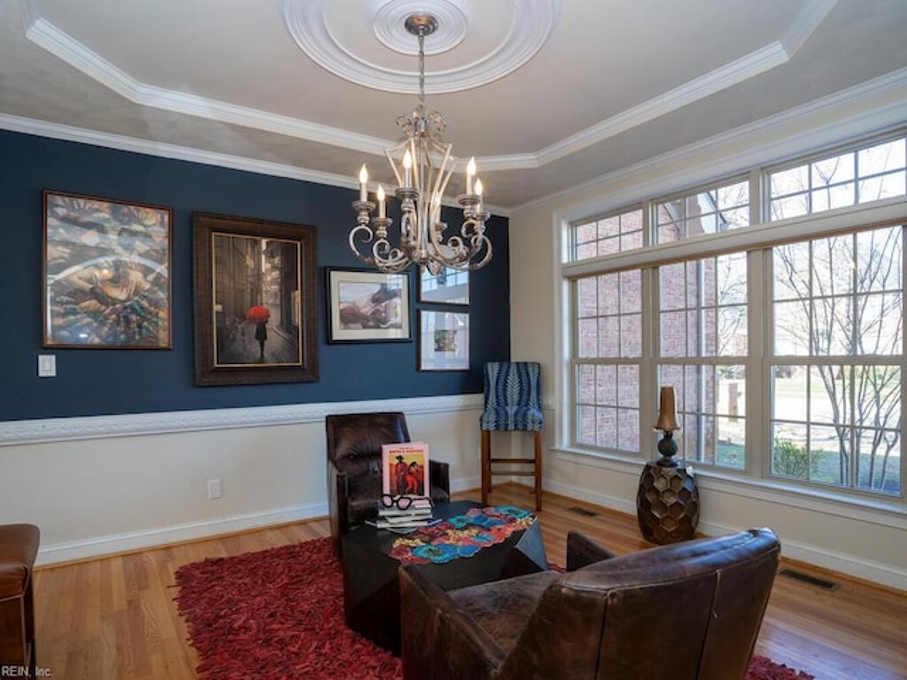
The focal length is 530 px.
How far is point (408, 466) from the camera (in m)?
2.85
